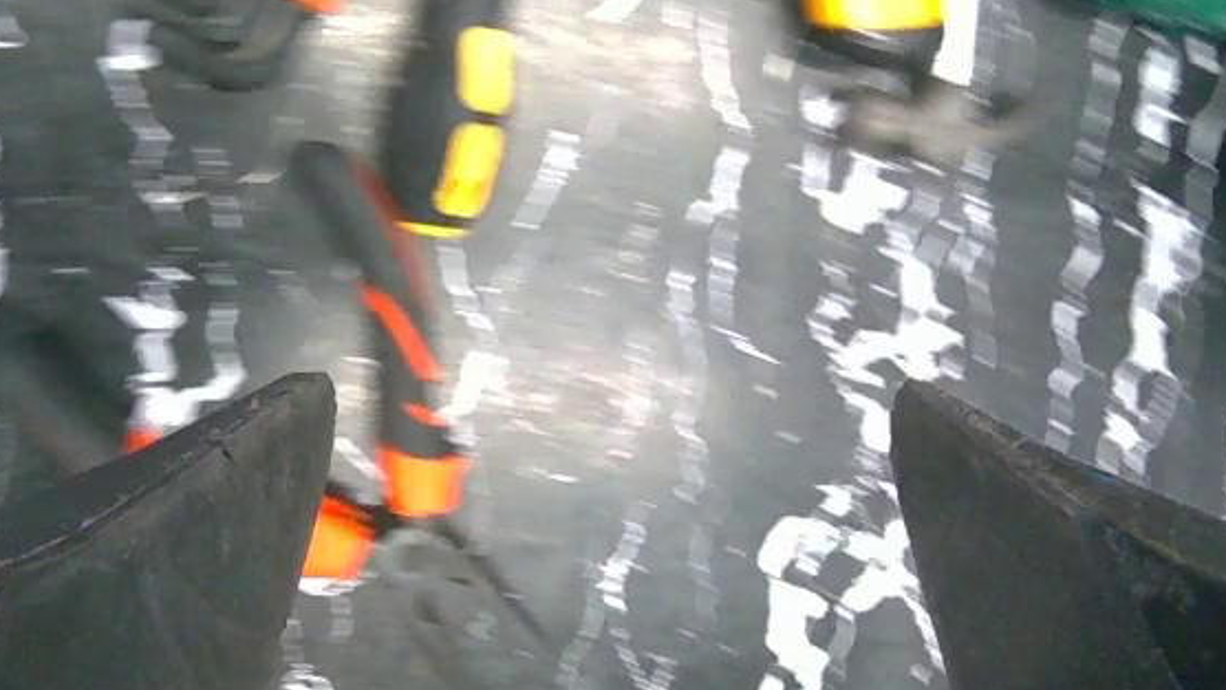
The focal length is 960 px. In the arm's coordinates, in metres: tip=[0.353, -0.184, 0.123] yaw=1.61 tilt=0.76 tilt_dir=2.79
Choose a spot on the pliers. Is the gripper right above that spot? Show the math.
Pliers: at (402, 527)
Going straight down, the gripper lands at: (472, 280)
Gap right in the image ≈ -0.020 m
Gap up in the image ≈ -0.067 m
Image right, in the arm's axes = (cos(yaw), sin(yaw)) = (cos(1.61), sin(1.61)) = (-0.039, 0.999)
Image up, in the arm's axes = (-sin(yaw), cos(yaw)) = (-0.999, -0.039)
Move = gap right · image right + gap up · image up = -0.020 · (-0.039, 0.999) + (-0.067) · (-0.999, -0.039) = (0.068, -0.017) m
Goal = tip + move = (0.353, -0.184) + (0.068, -0.017) = (0.421, -0.201) m
Length of the move = √(0.068² + (-0.017)²) = 0.070 m
Lined up (within 0.02 m)? 0.070 ≥ 0.02, so no
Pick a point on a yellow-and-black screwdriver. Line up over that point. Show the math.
Yellow-and-black screwdriver: at (455, 89)
Going straight down, the gripper lands at: (472, 280)
Gap right in the image ≈ -0.006 m
Gap up in the image ≈ 0.048 m
Image right, in the arm's axes = (cos(yaw), sin(yaw)) = (cos(1.61), sin(1.61)) = (-0.039, 0.999)
Image up, in the arm's axes = (-sin(yaw), cos(yaw)) = (-0.999, -0.039)
Move = gap right · image right + gap up · image up = -0.006 · (-0.039, 0.999) + 0.048 · (-0.999, -0.039) = (-0.048, -0.008) m
Goal = tip + move = (0.353, -0.184) + (-0.048, -0.008) = (0.305, -0.192) m
Length of the move = √((-0.048)² + (-0.008)²) = 0.049 m
Already lined up (within 0.02 m)? 0.049 ≥ 0.02, so no
